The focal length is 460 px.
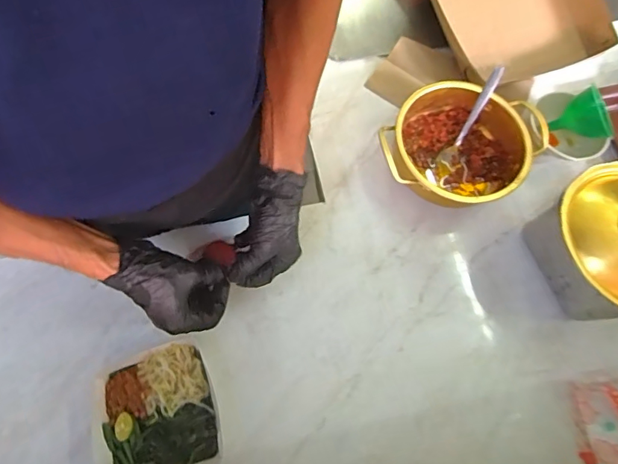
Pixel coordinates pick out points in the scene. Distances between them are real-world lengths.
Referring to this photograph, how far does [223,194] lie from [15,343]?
0.323 metres

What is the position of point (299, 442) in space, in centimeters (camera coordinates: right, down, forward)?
(-1.4, 23.2, 56.2)

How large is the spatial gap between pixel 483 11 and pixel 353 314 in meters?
0.560

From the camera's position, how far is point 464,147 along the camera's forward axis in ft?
2.222

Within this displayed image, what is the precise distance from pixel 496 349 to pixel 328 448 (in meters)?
0.240

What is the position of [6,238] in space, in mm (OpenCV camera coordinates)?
(-249, 4, 366)

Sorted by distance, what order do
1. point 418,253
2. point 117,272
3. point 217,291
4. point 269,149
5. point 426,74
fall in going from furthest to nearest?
point 426,74 → point 418,253 → point 217,291 → point 269,149 → point 117,272

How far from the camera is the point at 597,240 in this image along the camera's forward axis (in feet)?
1.770

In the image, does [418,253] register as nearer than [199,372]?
No

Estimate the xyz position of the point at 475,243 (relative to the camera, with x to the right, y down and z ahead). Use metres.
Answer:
(0.224, 0.010, 0.656)

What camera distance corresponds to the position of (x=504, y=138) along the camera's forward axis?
66.8 centimetres

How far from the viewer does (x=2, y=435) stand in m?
0.534

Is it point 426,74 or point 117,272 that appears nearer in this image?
point 117,272

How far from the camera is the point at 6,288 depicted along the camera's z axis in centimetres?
58.3

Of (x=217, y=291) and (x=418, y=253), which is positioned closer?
(x=217, y=291)

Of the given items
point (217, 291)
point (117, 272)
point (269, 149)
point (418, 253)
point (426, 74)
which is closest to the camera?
point (117, 272)

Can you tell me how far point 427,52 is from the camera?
0.716 m

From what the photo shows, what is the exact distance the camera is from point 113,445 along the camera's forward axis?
0.517 meters

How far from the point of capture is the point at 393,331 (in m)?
0.604

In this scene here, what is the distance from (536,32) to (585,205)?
345mm

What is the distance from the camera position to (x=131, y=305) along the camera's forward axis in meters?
0.581

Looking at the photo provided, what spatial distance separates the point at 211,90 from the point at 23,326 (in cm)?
46.0

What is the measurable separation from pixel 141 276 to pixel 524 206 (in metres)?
0.527
